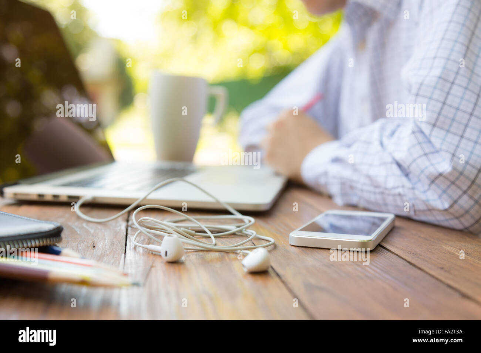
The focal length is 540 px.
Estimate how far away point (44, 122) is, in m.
0.73
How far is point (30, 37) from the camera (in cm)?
70.3
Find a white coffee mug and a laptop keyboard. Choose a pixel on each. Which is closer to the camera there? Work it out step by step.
White coffee mug: at (180, 113), depth ≈ 82.4 cm
Laptop keyboard: at (131, 177), depth ≈ 65.9 cm
Comparison: 65.9 < 82.4
Answer: laptop keyboard
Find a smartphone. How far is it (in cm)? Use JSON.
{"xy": [344, 230], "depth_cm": 46.4}
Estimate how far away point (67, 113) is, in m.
0.78
